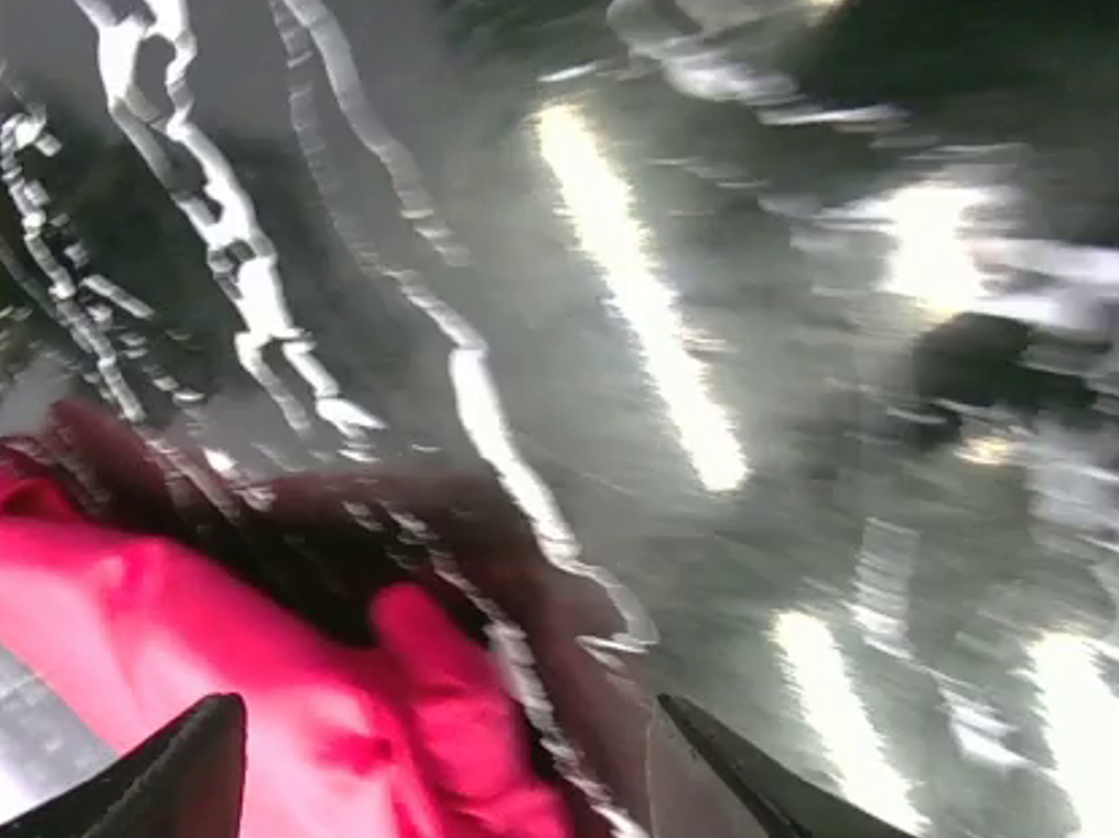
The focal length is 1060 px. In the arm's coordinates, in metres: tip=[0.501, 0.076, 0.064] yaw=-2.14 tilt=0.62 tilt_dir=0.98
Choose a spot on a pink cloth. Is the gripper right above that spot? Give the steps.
Pink cloth: at (405, 836)
Going straight down, the gripper lands at: (622, 501)
Error right in the picture ≈ -0.031 m
Error up in the picture ≈ -0.109 m
Picture right, in the arm's axes = (cos(yaw), sin(yaw)) = (cos(-2.14), sin(-2.14)) = (-0.539, -0.842)
Picture up, in the arm's axes = (-sin(yaw), cos(yaw)) = (0.842, -0.539)
Move = error right × picture right + error up × picture up = -0.031 × (-0.539, -0.842) + (-0.109) × (0.842, -0.539) = (-0.075, 0.085) m
Target = tip + move = (0.501, 0.076) + (-0.075, 0.085) = (0.426, 0.161) m
Length of the move = √((-0.075)² + 0.085²) = 0.113 m
Lined up (within 0.02 m)? 0.113 ≥ 0.02, so no
